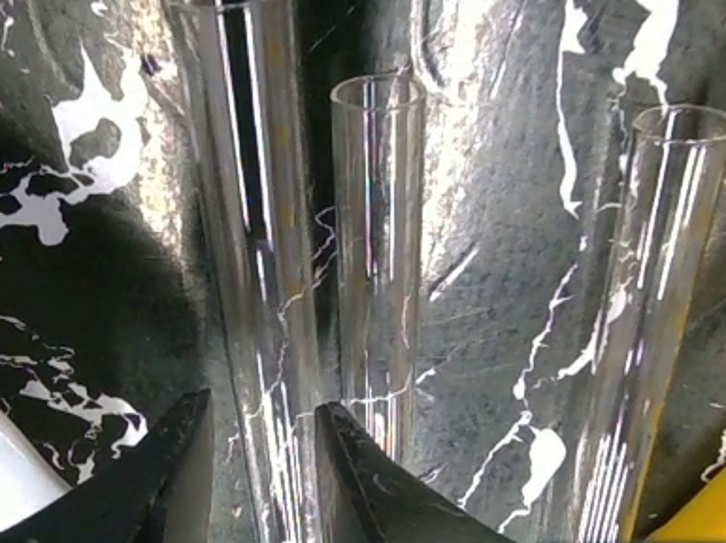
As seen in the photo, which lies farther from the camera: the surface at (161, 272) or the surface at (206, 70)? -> That's the surface at (161, 272).
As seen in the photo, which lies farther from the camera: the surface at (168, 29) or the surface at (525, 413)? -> That's the surface at (525, 413).
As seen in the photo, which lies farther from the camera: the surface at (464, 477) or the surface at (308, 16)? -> That's the surface at (464, 477).
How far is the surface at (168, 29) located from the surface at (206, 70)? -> Somewhere around 0.9cm.
